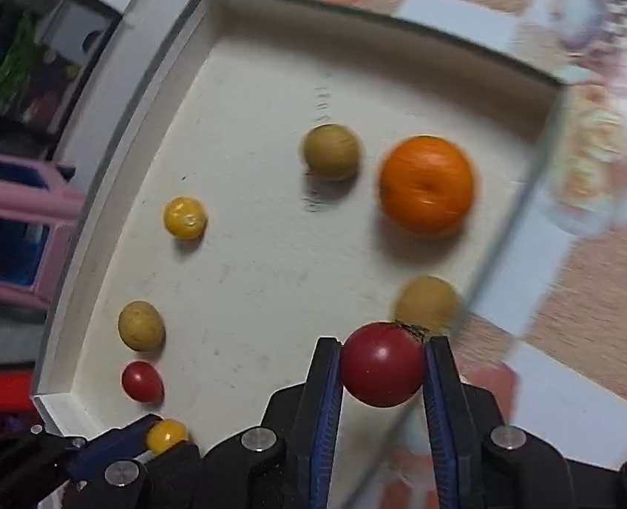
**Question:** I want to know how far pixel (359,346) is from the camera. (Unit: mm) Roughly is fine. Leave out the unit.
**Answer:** 113

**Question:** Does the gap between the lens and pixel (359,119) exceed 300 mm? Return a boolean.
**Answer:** false

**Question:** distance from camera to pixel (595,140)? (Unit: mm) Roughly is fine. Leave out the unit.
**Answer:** 159

